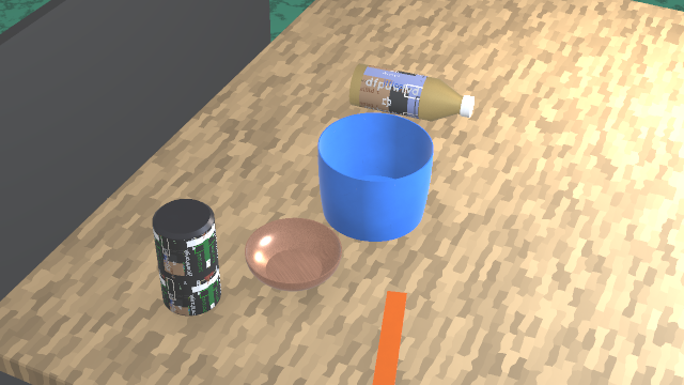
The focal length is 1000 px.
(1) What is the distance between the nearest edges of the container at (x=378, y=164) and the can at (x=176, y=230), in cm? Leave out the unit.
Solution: 16.3
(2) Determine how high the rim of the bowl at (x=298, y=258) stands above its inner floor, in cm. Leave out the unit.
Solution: 3.0
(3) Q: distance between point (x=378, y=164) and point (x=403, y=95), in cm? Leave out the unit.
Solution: 13.3
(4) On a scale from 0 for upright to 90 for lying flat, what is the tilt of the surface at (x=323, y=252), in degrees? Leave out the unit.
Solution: 54
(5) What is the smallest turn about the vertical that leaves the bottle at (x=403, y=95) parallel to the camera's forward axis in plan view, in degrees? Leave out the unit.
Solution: 71
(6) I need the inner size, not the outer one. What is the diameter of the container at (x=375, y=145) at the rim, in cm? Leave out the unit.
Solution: 13.7
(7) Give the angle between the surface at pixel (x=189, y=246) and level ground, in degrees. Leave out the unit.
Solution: 90
